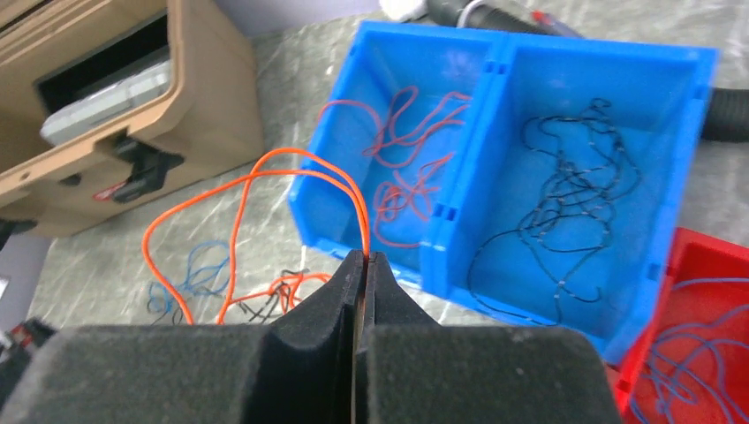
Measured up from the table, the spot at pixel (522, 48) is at 0.11 metres.
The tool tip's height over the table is 0.27 metres.
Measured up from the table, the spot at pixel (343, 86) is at 0.11 metres.
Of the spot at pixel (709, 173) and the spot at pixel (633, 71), the spot at pixel (633, 71) is higher.
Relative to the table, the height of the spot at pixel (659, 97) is 0.06 metres.
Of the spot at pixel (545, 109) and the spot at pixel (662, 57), the spot at pixel (545, 109) is lower.
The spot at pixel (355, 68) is 0.10 metres above the table.
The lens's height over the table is 0.41 metres.
